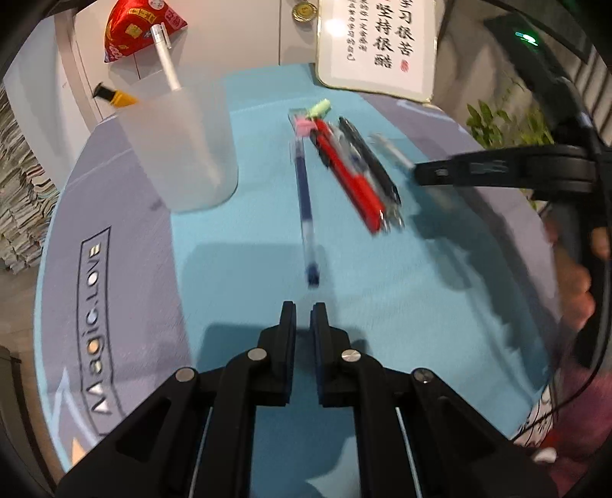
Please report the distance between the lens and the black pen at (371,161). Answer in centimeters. 18.0
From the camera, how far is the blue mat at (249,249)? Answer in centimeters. 14.8
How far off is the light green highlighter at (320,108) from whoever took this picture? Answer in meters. 0.219
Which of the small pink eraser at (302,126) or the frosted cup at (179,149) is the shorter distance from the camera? frosted cup
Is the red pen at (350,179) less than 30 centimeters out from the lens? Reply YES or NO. YES
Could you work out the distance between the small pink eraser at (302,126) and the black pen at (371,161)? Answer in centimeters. 7.9
